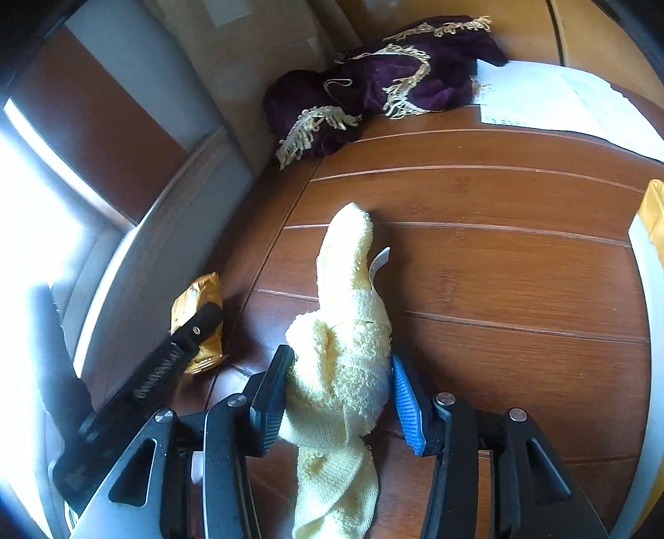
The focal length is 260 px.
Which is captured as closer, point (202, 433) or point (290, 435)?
point (202, 433)

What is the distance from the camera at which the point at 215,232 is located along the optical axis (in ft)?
0.926

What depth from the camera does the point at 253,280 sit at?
207mm

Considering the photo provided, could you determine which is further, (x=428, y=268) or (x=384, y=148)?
(x=384, y=148)

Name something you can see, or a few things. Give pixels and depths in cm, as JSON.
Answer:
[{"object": "pale yellow towel", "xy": [344, 339], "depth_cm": 10.8}, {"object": "table", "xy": [498, 270], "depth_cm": 12.1}]

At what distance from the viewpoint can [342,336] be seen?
10.9cm

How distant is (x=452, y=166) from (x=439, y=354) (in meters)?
0.146

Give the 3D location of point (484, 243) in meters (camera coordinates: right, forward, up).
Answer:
(0.086, 0.132, 0.025)

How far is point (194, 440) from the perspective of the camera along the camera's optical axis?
6.0cm

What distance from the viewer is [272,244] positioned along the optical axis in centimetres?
22.0

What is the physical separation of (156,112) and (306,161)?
0.634 ft

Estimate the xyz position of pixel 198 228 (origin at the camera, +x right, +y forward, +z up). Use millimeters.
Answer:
(-159, 256, 64)

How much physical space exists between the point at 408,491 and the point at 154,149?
34.5 cm

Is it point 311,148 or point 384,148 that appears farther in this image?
point 311,148

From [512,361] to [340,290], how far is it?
9.3 cm

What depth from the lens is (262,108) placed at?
0.833 ft

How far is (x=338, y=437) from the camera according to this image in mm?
92

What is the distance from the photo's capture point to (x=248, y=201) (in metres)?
0.291
